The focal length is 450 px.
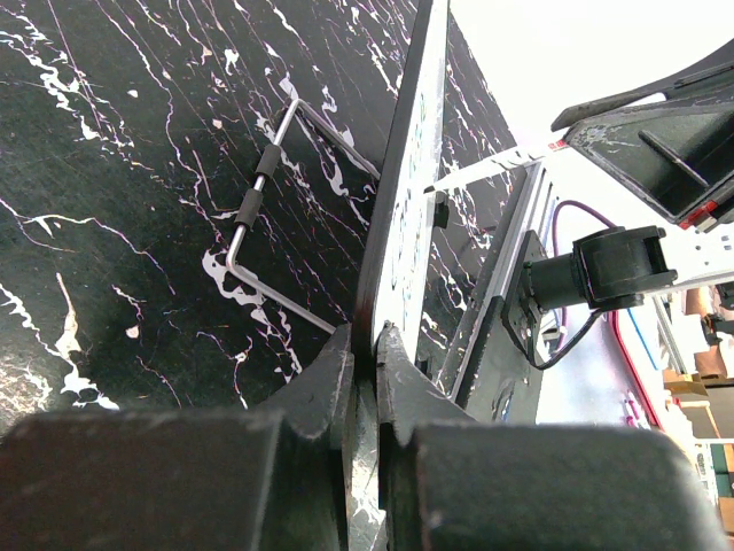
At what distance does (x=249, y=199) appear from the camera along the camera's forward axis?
0.271 m

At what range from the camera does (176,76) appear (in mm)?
255

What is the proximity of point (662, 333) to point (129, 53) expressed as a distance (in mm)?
1449

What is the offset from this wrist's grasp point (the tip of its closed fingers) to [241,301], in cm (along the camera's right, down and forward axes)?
(-7.0, -0.7, 10.3)

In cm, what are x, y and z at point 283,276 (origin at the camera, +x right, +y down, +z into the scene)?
(-5.3, -0.2, 28.0)

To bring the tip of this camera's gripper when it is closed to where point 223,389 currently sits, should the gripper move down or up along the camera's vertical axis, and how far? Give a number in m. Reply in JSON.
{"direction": "down", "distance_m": 0.038}

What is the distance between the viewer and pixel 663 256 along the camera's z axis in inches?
17.98

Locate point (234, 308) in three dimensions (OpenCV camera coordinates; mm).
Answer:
(-74, 16, 247)

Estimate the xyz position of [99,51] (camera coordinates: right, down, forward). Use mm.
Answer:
(-137, -116, 224)

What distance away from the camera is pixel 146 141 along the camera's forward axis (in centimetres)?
23.2

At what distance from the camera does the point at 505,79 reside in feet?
2.275

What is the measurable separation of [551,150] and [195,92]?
8.06 inches

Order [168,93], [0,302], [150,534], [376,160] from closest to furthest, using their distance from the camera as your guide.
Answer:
[150,534]
[0,302]
[168,93]
[376,160]

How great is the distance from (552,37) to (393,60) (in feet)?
1.046

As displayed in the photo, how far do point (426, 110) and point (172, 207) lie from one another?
139 mm

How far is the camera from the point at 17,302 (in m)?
0.174

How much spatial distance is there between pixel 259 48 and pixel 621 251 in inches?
15.73

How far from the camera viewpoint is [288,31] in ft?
1.128

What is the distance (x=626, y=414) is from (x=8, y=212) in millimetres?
895

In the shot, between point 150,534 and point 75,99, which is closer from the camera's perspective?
point 150,534

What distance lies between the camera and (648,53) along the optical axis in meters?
0.606

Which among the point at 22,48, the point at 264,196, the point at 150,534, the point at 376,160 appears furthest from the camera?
the point at 376,160

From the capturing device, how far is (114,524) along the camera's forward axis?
0.097 feet

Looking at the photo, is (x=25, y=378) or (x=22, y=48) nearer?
(x=25, y=378)

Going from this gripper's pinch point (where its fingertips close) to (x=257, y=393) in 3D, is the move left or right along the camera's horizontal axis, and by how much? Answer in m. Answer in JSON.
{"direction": "left", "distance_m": 0.059}

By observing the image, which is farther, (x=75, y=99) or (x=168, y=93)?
(x=168, y=93)

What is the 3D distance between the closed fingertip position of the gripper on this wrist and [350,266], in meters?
0.184
